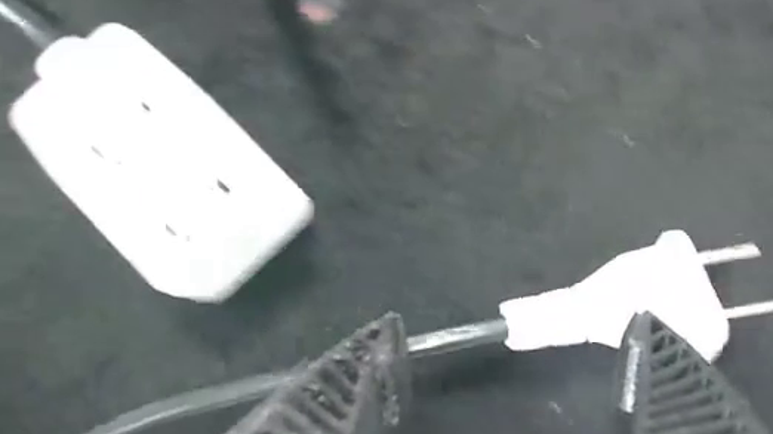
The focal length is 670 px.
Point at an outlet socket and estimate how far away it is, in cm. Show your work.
Pixel: (157, 199)
Edges: (44, 50), (258, 270)
Apparent size = sqrt((258 - 44)**2 + (270 - 50)**2) = 307 px
Real size ~ 6.0 cm
Depth = focal length * real size / apparent size = 670 * 6.0 / 307 = 13.1 cm
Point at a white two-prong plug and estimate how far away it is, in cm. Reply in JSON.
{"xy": [631, 304], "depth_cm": 13.3}
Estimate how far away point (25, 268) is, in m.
0.139
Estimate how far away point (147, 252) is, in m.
0.121
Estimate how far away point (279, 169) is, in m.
0.130
